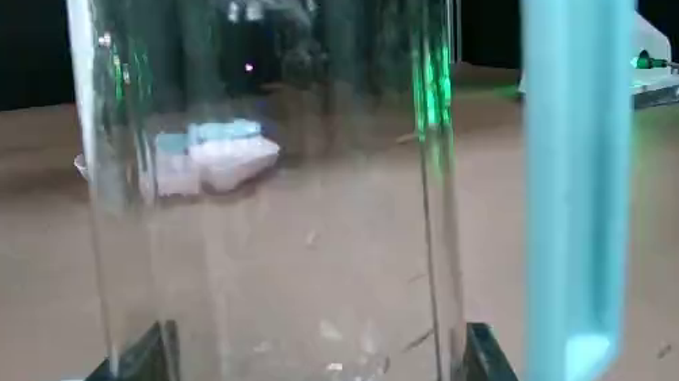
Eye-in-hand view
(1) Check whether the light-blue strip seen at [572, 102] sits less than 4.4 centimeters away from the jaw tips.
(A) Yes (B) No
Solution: B
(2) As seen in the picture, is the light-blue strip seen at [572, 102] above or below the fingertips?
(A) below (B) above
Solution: B
